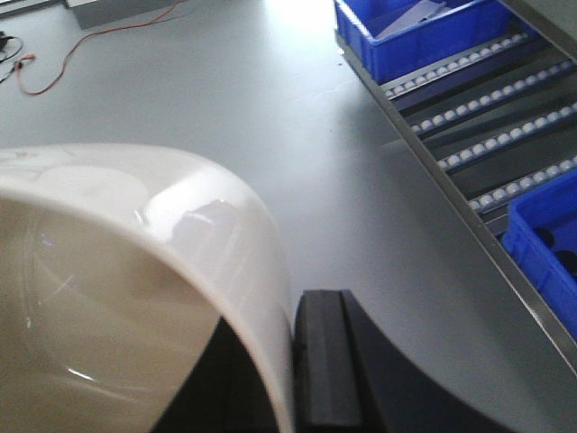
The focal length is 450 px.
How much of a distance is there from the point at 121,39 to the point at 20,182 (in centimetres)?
222.3

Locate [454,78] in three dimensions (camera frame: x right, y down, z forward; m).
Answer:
(0.512, -0.372, 1.359)

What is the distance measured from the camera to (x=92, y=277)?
0.16m

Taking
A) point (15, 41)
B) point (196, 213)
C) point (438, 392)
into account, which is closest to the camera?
point (438, 392)

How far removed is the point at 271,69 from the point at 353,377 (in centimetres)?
181.7

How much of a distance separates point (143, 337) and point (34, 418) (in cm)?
4.3

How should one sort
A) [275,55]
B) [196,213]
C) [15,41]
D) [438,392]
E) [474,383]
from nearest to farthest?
[438,392], [196,213], [474,383], [275,55], [15,41]

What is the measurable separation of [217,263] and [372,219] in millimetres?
1268

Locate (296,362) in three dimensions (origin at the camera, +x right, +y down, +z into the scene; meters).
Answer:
(0.002, 0.034, 0.093)

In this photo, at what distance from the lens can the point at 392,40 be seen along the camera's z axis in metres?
1.27

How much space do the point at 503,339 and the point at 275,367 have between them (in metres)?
1.18

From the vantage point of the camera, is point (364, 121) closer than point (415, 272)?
No

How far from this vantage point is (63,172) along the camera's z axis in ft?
0.33

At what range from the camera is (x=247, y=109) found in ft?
5.52

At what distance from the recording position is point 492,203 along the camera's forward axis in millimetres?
1216

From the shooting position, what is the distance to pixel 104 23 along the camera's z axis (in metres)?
2.16

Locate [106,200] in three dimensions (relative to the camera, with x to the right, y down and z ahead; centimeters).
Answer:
(-3.7, 0.0, 9.1)

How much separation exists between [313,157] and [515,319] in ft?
2.50

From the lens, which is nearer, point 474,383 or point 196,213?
point 196,213

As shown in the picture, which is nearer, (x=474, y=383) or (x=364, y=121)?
(x=474, y=383)

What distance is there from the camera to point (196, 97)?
1.76 meters

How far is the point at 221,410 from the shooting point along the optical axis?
0.241 ft

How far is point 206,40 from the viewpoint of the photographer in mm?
1978
